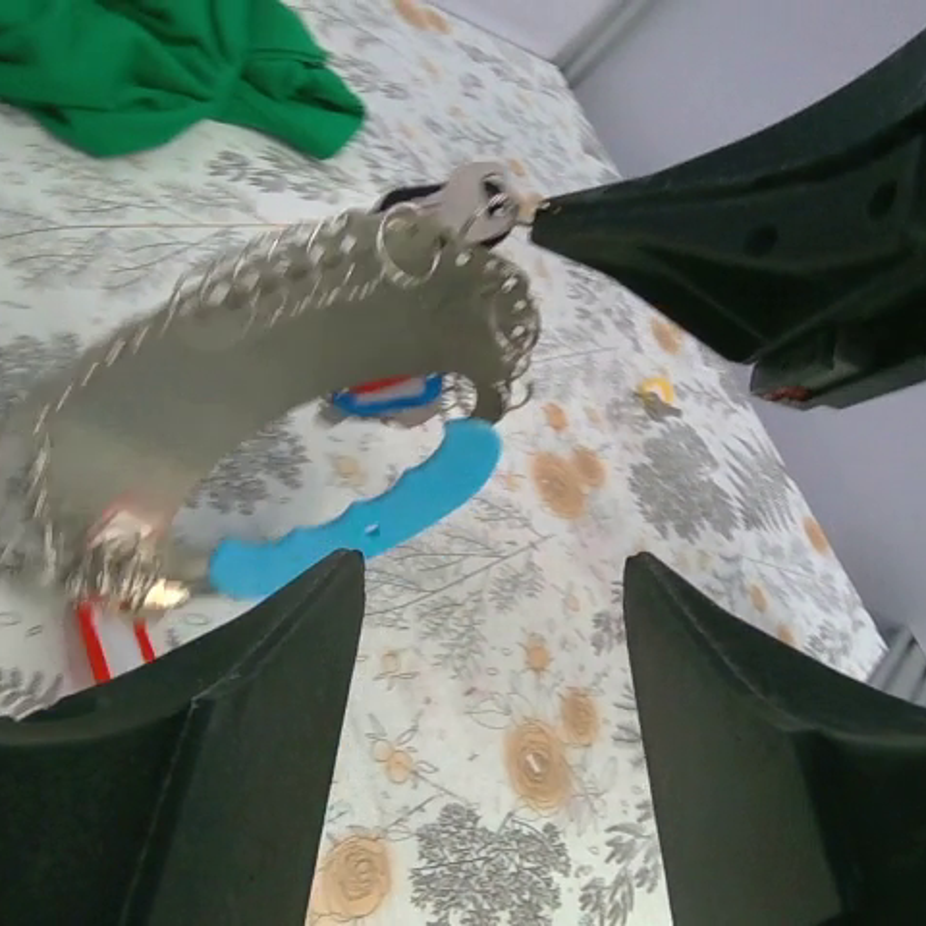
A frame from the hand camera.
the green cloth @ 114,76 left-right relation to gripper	Left.
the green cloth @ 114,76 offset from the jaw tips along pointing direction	25.3 centimeters.
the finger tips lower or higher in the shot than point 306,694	Higher.
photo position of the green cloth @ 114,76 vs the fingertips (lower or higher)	Higher.
